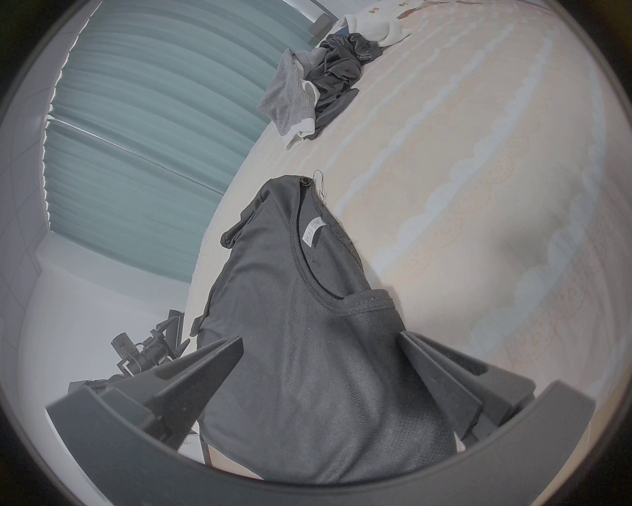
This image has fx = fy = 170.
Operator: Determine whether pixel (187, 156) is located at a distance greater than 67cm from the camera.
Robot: yes
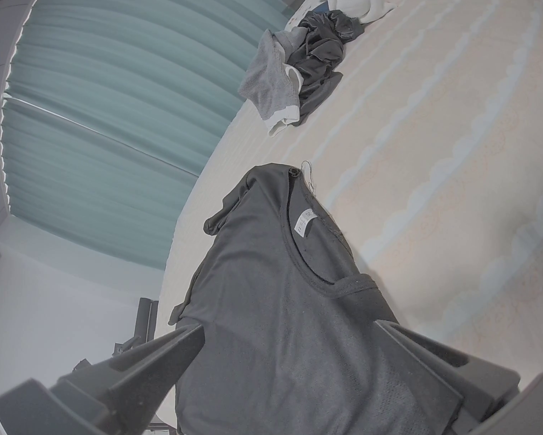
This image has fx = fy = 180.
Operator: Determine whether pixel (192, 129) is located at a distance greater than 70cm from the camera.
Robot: yes
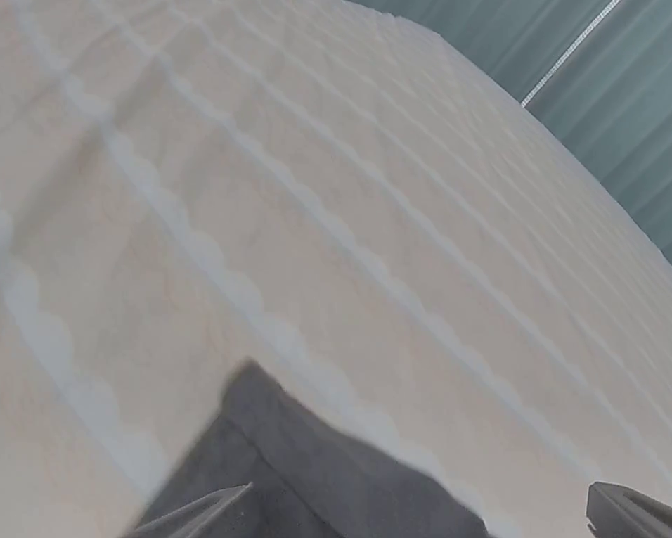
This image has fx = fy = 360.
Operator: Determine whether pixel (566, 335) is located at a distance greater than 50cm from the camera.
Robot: no
